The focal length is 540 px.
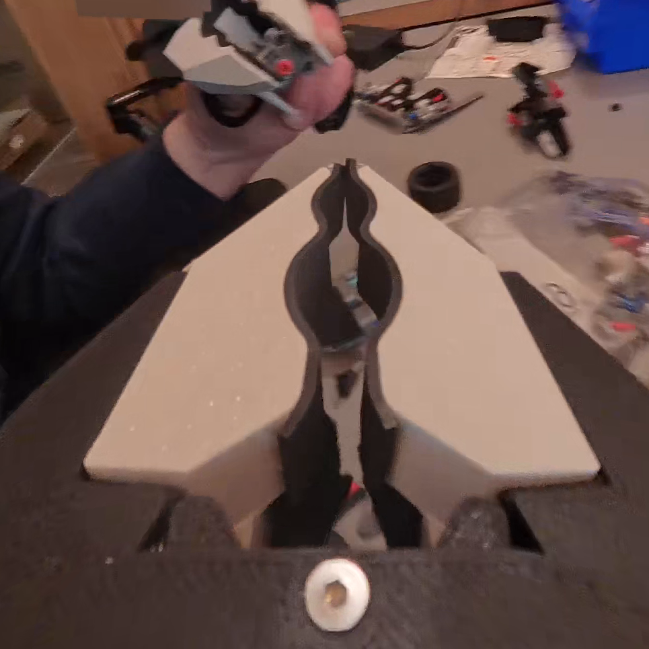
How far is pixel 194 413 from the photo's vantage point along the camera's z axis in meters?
0.074

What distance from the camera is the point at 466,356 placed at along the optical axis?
0.081 m

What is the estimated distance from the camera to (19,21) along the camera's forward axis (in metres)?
0.641

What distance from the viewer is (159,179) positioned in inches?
15.34

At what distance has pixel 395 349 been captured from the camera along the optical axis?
3.22 inches

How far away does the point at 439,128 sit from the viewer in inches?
19.47

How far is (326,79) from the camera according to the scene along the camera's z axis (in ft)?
0.948

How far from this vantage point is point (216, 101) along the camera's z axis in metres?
0.277
